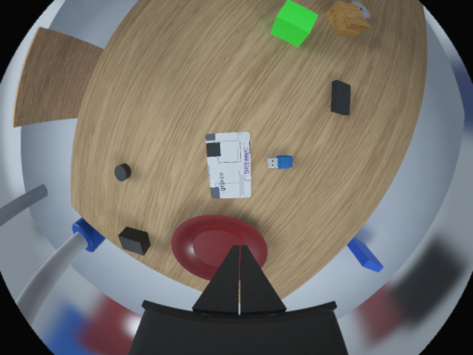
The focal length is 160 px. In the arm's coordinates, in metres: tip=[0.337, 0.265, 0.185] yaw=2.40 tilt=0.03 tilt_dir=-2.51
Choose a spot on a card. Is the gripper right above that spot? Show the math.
Card: pixel (229, 164)
Where the gripper would land: (239, 201)
Gap right in the picture ≈ -0.013 m
Gap up in the picture ≈ 0.053 m
Picture right, in the arm's axes = (cos(yaw), sin(yaw)) = (cos(2.40), sin(2.40)) = (-0.737, 0.675)
Picture up, in the arm's axes = (-sin(yaw), cos(yaw)) = (-0.675, -0.737)
Move = gap right · picture right + gap up · picture up = -0.013 · (-0.737, 0.675) + 0.053 · (-0.675, -0.737) = (-0.026, -0.048) m
Goal = tip + move = (0.337, 0.265) + (-0.026, -0.048) = (0.311, 0.217) m
Distance to move = √((-0.026)² + (-0.048)²) = 0.055 m
Lined up (within 0.02 m)? 0.055 ≥ 0.02, so no
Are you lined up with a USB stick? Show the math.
USB stick: pixel (280, 162)
Where the gripper would land: (239, 201)
Gap right in the picture ≈ 0.050 m
Gap up in the picture ≈ 0.058 m
Picture right, in the arm's axes = (cos(yaw), sin(yaw)) = (cos(2.40), sin(2.40)) = (-0.737, 0.675)
Picture up, in the arm's axes = (-sin(yaw), cos(yaw)) = (-0.675, -0.737)
Move = gap right · picture right + gap up · picture up = 0.050 · (-0.737, 0.675) + 0.058 · (-0.675, -0.737) = (-0.076, -0.009) m
Goal = tip + move = (0.337, 0.265) + (-0.076, -0.009) = (0.261, 0.256) m
Distance to move = √((-0.076)² + (-0.009)²) = 0.077 m
Lined up (within 0.02 m)? 0.077 ≥ 0.02, so no
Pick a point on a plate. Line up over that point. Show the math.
Plate: pixel (213, 243)
Where the gripper would land: (239, 201)
Gap right in the picture ≈ -0.041 m
Gap up in the picture ≈ -0.074 m
Picture right, in the arm's axes = (cos(yaw), sin(yaw)) = (cos(2.40), sin(2.40)) = (-0.737, 0.675)
Picture up, in the arm's axes = (-sin(yaw), cos(yaw)) = (-0.675, -0.737)
Move = gap right · picture right + gap up · picture up = -0.041 · (-0.737, 0.675) + (-0.074) · (-0.675, -0.737) = (0.080, 0.027) m
Goal = tip + move = (0.337, 0.265) + (0.080, 0.027) = (0.417, 0.292) m
Distance to move = √(0.080² + 0.027²) = 0.084 m
Lined up before moving (within 0.02 m)? 0.084 ≥ 0.02, so no
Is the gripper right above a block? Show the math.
Block: pixel (134, 240)
Where the gripper would land: (239, 201)
Gap right in the picture ≈ -0.173 m
Gap up in the picture ≈ -0.065 m
Picture right, in the arm's axes = (cos(yaw), sin(yaw)) = (cos(2.40), sin(2.40)) = (-0.737, 0.675)
Picture up, in the arm's axes = (-sin(yaw), cos(yaw)) = (-0.675, -0.737)
Move = gap right · picture right + gap up · picture up = -0.173 · (-0.737, 0.675) + (-0.065) · (-0.675, -0.737) = (0.171, -0.069) m
Goal = tip + move = (0.337, 0.265) + (0.171, -0.069) = (0.508, 0.196) m
Distance to move = √(0.171² + (-0.069)²) = 0.184 m
Lined up (within 0.02 m)? 0.184 ≥ 0.02, so no
